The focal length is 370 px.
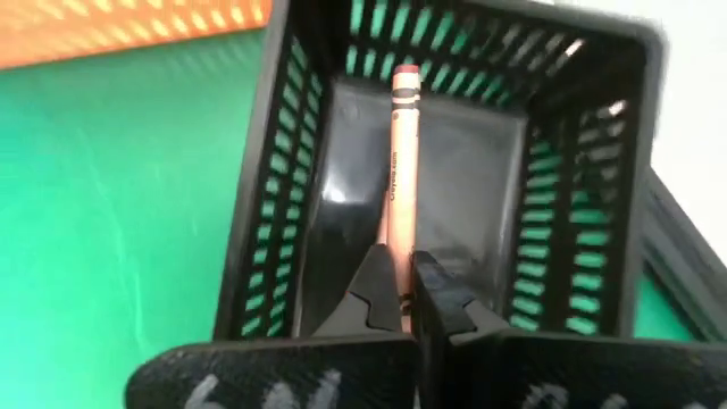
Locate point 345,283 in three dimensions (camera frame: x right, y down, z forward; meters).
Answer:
(-0.007, 0.031, 0.150)

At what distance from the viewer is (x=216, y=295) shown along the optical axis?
5.84 inches

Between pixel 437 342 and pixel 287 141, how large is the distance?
0.248ft

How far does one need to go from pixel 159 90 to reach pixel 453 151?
0.402 ft

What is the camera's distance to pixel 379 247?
10.7 cm

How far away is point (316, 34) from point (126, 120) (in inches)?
3.47

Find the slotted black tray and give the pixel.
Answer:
[295,170]

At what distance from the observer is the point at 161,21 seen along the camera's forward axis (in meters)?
0.128

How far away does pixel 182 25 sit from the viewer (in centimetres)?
13.5

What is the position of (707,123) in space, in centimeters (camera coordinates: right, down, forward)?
(15.7, -3.8, 16.8)

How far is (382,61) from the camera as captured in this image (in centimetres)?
13.6

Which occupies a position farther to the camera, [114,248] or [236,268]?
[114,248]

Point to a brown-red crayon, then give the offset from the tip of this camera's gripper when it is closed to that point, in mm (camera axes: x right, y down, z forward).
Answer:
[400, 153], offset (0, -33, -5)

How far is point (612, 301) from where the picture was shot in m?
0.106

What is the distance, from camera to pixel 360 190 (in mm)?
151

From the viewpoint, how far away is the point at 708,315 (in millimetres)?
145

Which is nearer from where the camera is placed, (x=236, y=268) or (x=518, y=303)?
(x=236, y=268)

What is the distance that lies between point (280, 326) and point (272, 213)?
0.157ft

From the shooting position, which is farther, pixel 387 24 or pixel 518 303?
pixel 518 303
